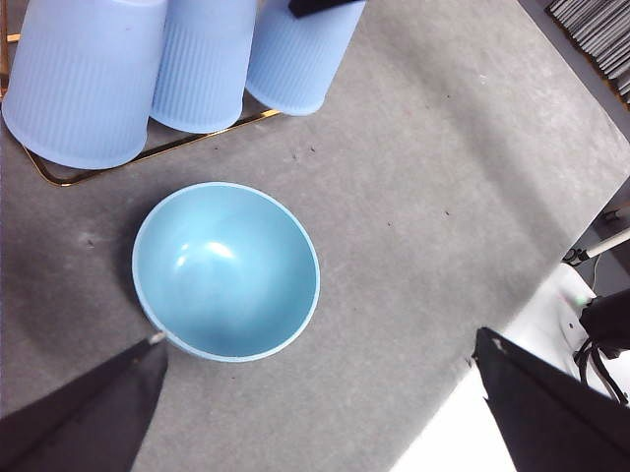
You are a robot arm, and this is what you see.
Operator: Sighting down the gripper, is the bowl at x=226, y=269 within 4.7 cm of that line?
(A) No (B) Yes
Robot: A
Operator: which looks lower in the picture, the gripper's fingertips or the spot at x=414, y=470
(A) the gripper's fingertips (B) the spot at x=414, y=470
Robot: B
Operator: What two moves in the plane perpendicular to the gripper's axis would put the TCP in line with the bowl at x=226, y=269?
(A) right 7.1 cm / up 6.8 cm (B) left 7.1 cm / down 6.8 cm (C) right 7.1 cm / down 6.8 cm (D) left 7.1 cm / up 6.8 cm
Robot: B
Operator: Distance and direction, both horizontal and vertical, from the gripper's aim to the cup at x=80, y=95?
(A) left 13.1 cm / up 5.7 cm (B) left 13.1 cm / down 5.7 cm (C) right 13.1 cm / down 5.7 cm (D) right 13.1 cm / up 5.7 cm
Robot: A
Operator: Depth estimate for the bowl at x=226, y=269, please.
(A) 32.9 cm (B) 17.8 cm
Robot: A
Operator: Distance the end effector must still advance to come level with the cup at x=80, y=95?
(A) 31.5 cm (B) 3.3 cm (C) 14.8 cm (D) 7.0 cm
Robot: C
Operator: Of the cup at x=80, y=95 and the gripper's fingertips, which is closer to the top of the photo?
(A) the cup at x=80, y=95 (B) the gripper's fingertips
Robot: A
